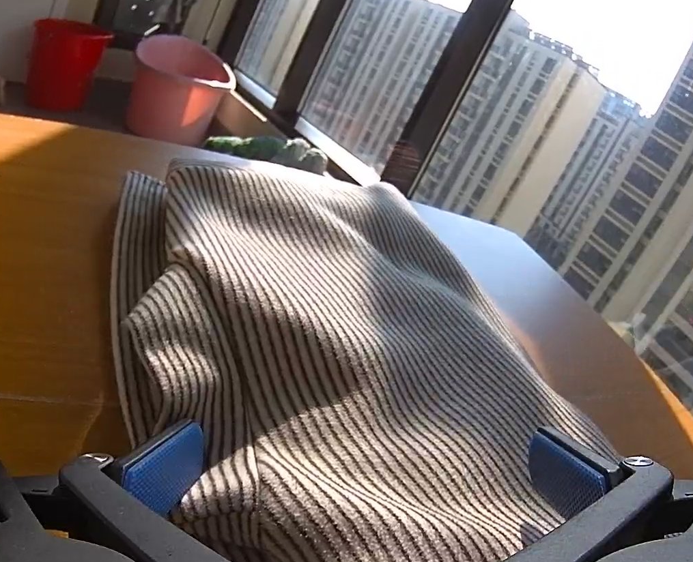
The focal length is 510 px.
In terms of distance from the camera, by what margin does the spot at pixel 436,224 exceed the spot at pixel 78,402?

About 330 millimetres.

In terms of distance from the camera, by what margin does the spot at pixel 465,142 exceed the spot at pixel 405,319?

About 1163 millimetres.

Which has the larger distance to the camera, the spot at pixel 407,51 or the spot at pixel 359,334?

The spot at pixel 407,51.

